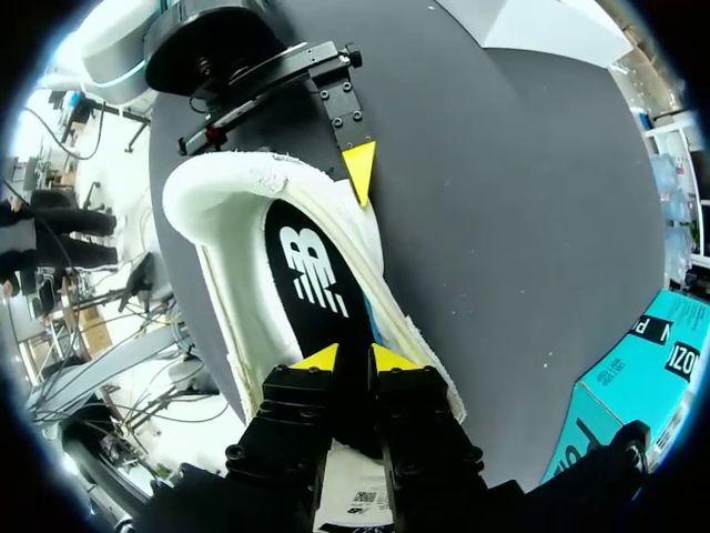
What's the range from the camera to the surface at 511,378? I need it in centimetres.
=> It's about 17cm away.
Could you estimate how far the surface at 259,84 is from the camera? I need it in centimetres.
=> 11cm.
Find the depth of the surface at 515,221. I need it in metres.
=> Depth: 0.15m.
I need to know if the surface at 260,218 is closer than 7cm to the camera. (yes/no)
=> No
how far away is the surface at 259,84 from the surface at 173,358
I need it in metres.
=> Straight line: 1.17m.
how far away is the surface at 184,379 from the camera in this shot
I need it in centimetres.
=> Depth: 75cm.
